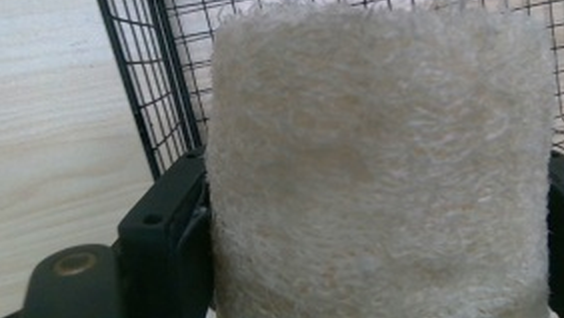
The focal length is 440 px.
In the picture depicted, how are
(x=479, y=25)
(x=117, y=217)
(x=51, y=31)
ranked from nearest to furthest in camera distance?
(x=479, y=25), (x=51, y=31), (x=117, y=217)

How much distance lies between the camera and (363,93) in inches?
2.33

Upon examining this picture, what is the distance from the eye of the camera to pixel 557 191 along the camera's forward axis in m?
0.077

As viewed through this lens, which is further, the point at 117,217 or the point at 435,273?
the point at 117,217

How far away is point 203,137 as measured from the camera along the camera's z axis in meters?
0.213

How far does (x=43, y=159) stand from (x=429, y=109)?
20.0 cm

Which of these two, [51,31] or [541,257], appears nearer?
[541,257]

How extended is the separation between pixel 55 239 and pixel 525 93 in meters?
0.219

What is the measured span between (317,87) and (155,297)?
0.042m

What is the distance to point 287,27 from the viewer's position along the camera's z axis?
60 mm

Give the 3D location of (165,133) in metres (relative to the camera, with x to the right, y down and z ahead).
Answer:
(-0.055, -0.013, 0.215)

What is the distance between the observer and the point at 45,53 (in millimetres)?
200

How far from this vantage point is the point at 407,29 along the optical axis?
57 millimetres

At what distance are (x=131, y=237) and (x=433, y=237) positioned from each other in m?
0.046

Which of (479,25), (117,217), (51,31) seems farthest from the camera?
(117,217)

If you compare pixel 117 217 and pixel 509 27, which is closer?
pixel 509 27

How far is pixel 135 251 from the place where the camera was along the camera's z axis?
70 millimetres

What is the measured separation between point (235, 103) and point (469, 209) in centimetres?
3.9

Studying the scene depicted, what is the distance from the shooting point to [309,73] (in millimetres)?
60

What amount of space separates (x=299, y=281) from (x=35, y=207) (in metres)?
0.189

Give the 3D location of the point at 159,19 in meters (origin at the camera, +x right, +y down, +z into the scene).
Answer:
(-0.054, -0.063, 0.199)

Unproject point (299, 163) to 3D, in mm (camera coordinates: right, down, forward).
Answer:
(3, 1, 64)

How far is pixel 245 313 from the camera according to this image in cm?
7.4
